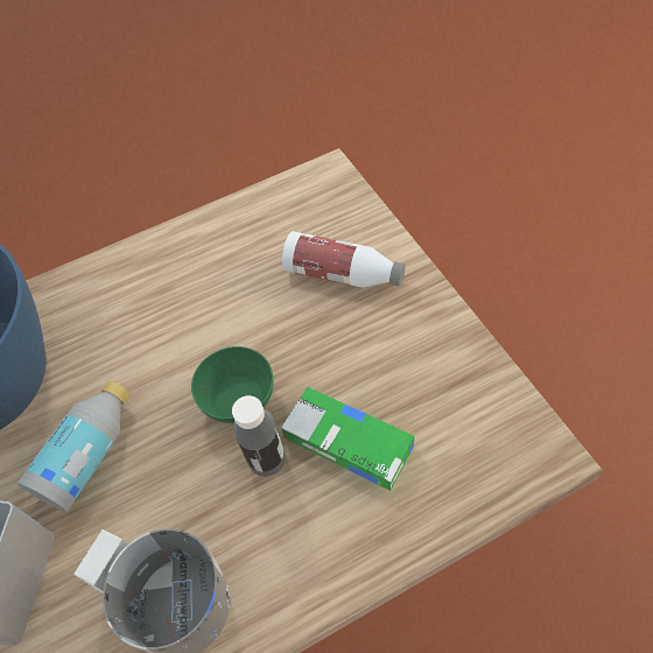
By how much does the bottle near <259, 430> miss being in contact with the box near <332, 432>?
around 0.9 cm
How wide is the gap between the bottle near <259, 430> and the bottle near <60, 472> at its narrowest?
around 14.8 cm
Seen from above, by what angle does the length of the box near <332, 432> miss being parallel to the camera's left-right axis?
around 29°
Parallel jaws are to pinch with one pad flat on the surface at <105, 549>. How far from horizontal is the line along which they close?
around 89°
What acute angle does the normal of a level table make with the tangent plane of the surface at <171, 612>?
around 90°
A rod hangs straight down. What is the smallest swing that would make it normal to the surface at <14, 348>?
around 82°
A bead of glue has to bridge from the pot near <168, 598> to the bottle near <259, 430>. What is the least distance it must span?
around 10.0 cm
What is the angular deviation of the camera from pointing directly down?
around 34°
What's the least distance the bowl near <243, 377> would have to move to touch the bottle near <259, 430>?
around 1.5 cm
